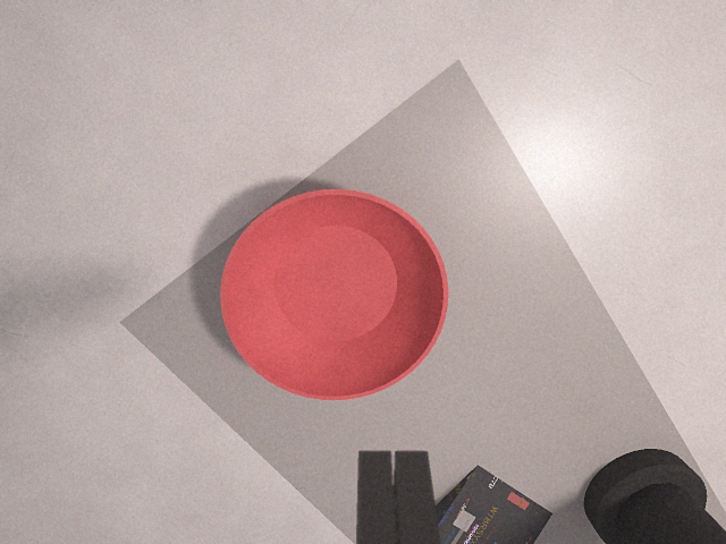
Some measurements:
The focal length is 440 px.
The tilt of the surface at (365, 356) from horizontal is 46 degrees.
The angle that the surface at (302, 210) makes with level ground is 52 degrees.
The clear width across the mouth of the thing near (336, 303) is 12.5 centimeters.
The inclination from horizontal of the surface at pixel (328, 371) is 50 degrees.
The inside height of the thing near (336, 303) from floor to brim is 2.9 centimeters.
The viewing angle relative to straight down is 19 degrees.
